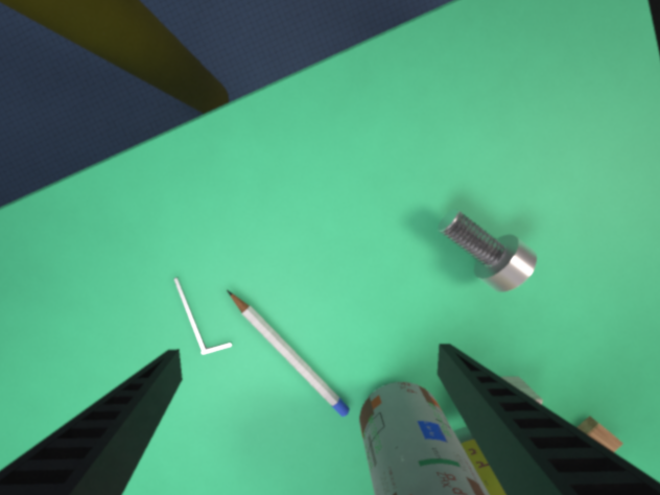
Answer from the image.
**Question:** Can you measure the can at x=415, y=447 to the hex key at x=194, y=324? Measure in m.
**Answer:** Around 0.177 meters

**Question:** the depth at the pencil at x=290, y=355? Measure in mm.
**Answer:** Around 288 millimeters

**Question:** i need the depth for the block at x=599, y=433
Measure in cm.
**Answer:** Around 31.6 centimeters

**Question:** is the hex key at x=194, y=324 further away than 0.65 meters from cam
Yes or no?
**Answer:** No

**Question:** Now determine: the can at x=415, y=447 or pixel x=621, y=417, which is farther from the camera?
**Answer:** Pixel x=621, y=417

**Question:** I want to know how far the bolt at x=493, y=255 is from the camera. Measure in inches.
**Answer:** Around 10.3 inches

